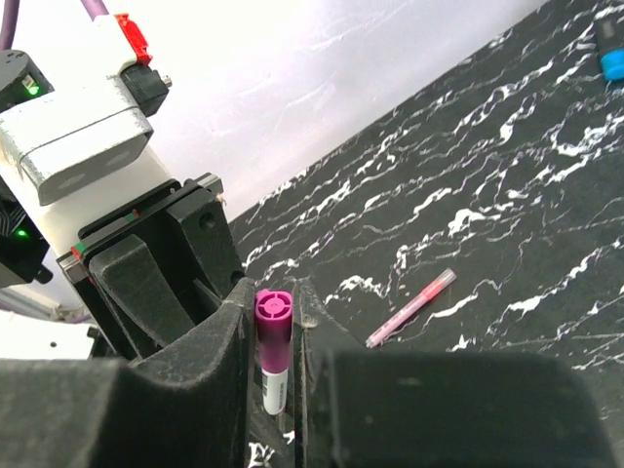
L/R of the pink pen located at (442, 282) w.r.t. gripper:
right
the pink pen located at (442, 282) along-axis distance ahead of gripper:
169mm
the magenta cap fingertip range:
21mm
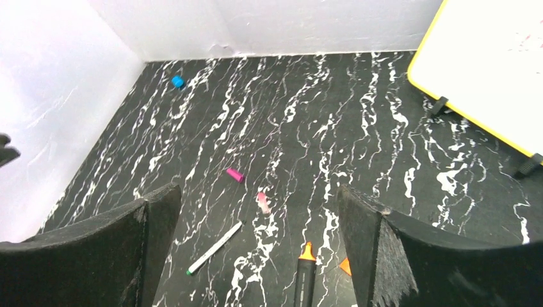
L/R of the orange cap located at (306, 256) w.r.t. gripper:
right
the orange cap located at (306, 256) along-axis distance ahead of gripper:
73mm
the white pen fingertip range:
385mm
